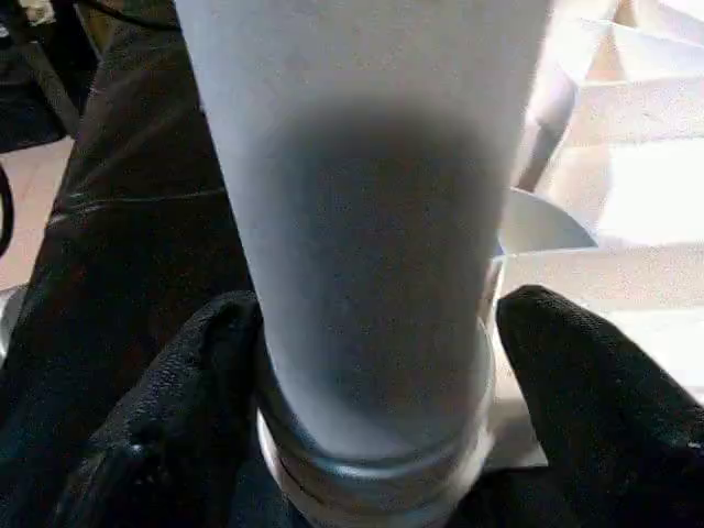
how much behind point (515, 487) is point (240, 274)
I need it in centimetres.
8.5 centimetres
